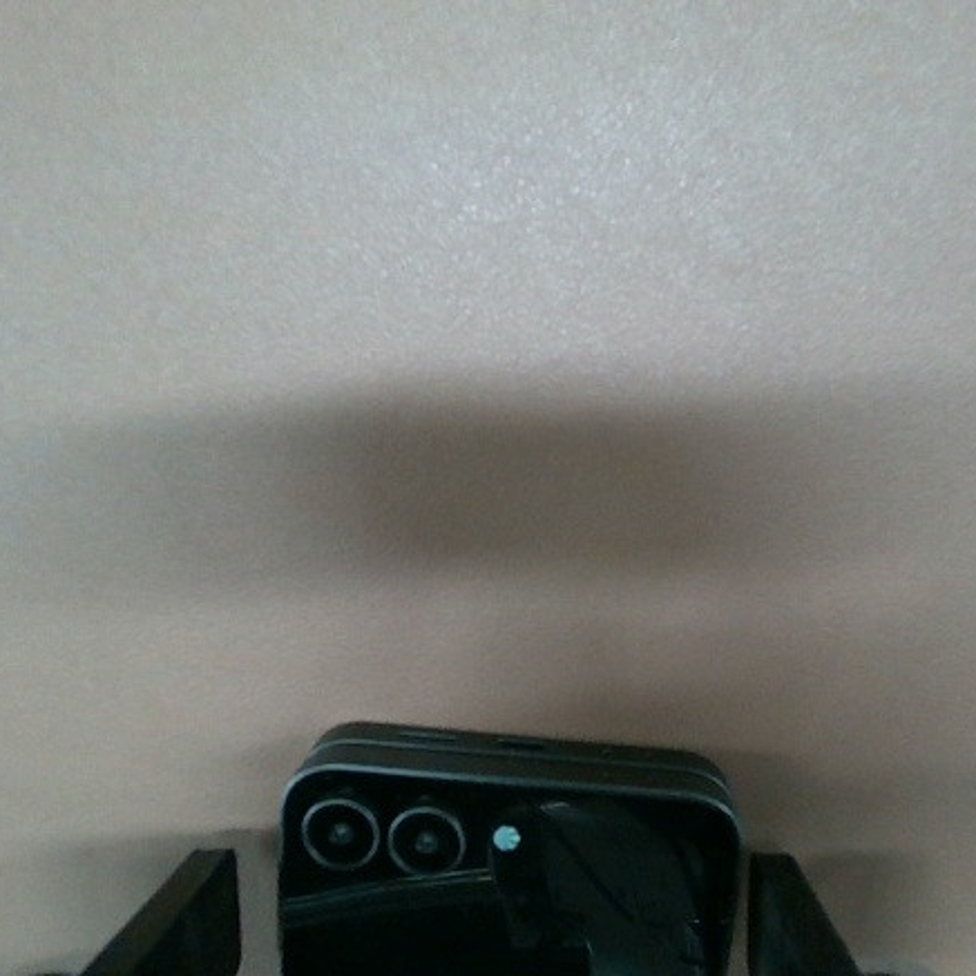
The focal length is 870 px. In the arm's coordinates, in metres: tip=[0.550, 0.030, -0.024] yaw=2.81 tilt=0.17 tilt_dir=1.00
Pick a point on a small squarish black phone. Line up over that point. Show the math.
Small squarish black phone: at (400, 972)
Going straight down, the gripper lands at: (495, 873)
Gap right in the picture ≈ -0.012 m
Gap up in the picture ≈ 0.003 m
Picture right, in the arm's axes = (cos(yaw), sin(yaw)) = (cos(2.81), sin(2.81)) = (-0.946, 0.326)
Picture up, in the arm's axes = (-sin(yaw), cos(yaw)) = (-0.326, -0.946)
Move = gap right · picture right + gap up · picture up = -0.012 · (-0.946, 0.326) + 0.003 · (-0.326, -0.946) = (0.010, -0.007) m
Goal = tip + move = (0.550, 0.030) + (0.010, -0.007) = (0.560, 0.023) m
Length of the move = √(0.010² + (-0.007)²) = 0.012 m
Lined up before moving (within 0.02 m)? 0.012 < 0.02, so yes
